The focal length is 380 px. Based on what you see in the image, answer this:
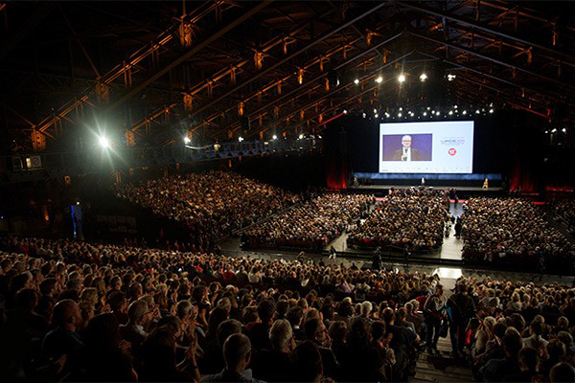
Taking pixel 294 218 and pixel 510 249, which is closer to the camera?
pixel 510 249

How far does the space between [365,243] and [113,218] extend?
14403 mm

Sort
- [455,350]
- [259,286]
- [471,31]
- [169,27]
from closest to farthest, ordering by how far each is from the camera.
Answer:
[455,350] < [259,286] < [169,27] < [471,31]

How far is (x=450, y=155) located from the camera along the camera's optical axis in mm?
33531

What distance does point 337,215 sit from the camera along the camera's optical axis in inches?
985

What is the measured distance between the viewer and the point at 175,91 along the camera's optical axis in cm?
1864

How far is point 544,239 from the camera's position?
17625 millimetres

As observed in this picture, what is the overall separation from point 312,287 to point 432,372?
3916mm

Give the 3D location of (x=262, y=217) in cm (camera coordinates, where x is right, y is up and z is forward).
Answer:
(-180, -187, 2705)

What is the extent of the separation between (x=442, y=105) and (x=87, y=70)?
24418 millimetres

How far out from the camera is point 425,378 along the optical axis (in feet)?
18.7

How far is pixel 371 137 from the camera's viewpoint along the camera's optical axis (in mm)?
37094

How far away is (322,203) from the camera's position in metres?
29.3

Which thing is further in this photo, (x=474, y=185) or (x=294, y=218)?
(x=474, y=185)

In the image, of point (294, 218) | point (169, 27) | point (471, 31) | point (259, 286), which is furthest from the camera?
point (294, 218)

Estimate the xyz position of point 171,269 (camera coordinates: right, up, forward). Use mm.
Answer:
(-3366, -2258, 11031)

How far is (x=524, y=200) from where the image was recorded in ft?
90.8

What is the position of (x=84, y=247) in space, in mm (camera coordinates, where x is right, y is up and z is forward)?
(-7462, -2064, 14047)

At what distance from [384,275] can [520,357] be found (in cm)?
833

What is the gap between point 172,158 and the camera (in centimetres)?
2059

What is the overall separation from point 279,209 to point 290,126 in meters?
6.69

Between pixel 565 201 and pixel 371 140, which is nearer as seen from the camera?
pixel 565 201

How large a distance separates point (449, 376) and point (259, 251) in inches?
611
